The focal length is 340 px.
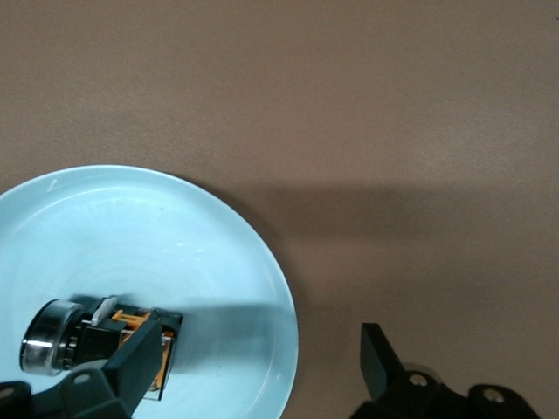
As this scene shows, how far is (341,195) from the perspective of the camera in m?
0.191

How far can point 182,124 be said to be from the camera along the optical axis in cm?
18.2

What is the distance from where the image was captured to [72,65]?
17.5 cm

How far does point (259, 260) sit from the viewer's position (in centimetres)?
17.8

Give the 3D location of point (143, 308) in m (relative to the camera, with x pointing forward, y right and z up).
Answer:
(0.187, -0.077, -0.053)

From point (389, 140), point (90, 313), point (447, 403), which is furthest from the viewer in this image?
point (389, 140)

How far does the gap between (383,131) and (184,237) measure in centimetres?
12.5

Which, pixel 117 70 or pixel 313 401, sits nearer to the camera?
pixel 117 70

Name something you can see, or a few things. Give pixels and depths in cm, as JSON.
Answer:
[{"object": "orange switch", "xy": [87, 336], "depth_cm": 15.8}, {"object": "blue plate", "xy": [131, 236], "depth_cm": 18.2}]

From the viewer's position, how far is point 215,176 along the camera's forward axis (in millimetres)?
186

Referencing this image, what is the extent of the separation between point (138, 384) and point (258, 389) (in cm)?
8.1

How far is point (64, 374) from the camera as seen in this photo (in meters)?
0.187

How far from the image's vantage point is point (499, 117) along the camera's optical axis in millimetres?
192

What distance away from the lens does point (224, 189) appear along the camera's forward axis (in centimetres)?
18.7

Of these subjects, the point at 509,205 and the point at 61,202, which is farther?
the point at 509,205

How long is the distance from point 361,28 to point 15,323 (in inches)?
9.80

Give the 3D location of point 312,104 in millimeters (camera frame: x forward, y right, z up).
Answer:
(185, 16, 60)

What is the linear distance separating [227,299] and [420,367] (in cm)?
12.5
